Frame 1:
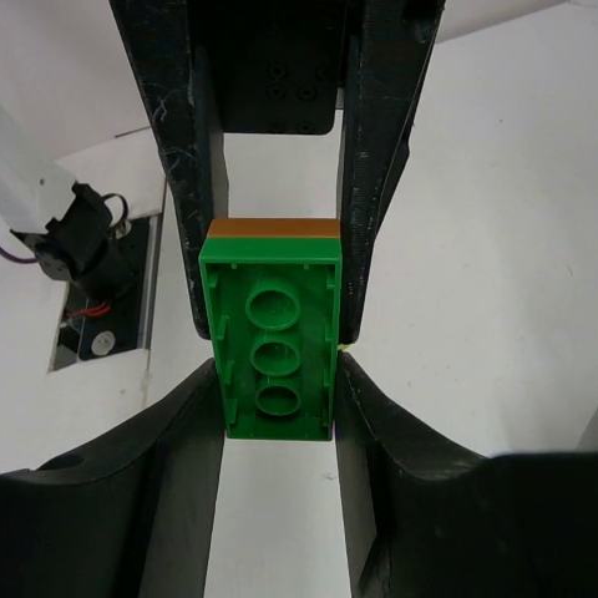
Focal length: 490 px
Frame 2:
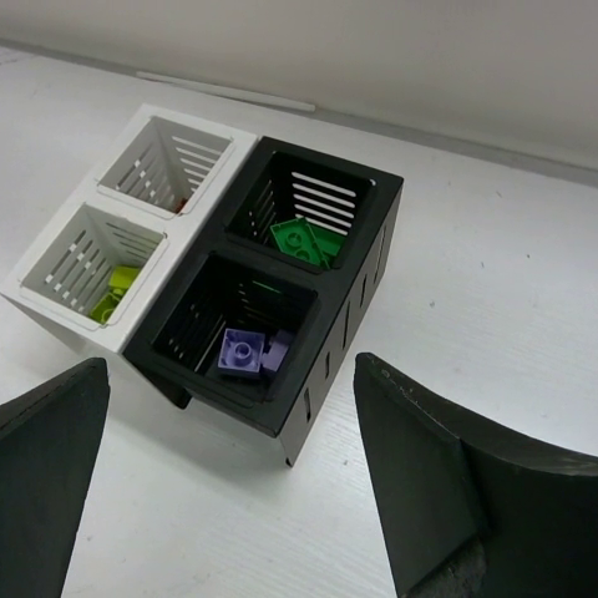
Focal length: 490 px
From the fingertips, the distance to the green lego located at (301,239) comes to 25.3 cm.
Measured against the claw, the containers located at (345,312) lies right.
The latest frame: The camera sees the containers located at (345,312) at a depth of 31.1 cm.
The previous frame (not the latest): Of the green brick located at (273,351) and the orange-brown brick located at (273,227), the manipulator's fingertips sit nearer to the green brick.
